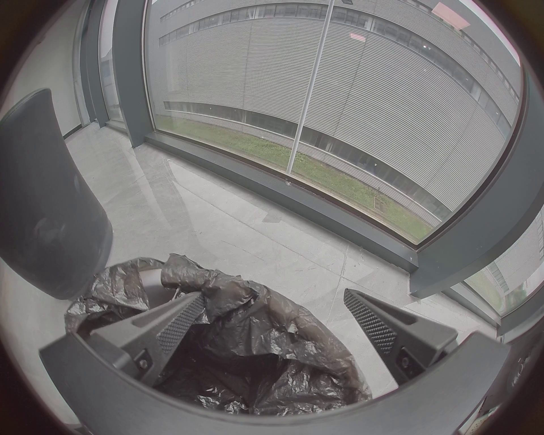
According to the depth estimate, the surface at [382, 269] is 370 millimetres from the camera.
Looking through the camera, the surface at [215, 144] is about 553 millimetres away.
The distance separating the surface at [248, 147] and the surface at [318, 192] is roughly 292 millimetres.
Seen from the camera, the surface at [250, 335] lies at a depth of 70 millimetres.
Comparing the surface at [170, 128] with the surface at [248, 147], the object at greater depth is the surface at [170, 128].
